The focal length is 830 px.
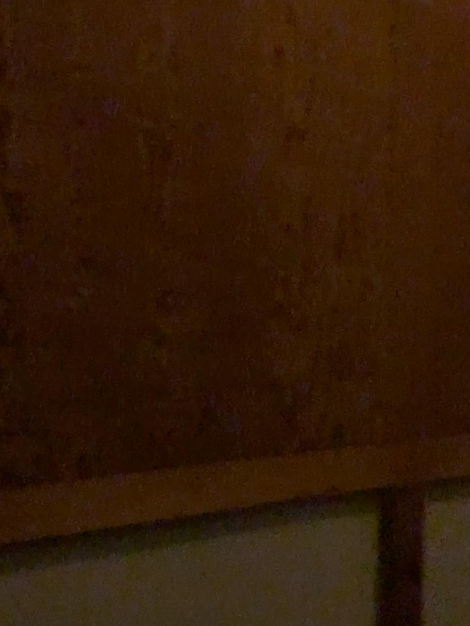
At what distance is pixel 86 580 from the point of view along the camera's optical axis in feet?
5.39

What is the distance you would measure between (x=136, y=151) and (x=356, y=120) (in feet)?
1.75

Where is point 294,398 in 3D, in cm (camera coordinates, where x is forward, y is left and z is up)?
(181, -13, -19)

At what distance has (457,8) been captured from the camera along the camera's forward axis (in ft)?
6.37

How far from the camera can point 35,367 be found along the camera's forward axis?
153 cm

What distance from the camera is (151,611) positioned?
5.64 feet

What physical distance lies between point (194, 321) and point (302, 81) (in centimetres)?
56

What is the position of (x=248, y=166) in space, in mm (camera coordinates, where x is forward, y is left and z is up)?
(1710, -28, 304)

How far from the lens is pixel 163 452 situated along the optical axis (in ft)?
5.50

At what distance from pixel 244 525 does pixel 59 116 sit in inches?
36.7

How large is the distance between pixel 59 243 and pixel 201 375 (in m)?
0.40

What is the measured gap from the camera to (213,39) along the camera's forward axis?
1.65m

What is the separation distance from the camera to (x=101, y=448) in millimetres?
1609

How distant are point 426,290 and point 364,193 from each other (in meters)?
0.29

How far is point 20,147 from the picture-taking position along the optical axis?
148cm

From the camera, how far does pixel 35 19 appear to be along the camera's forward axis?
4.82 feet

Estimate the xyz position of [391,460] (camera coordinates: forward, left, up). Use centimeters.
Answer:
(195, -36, -34)
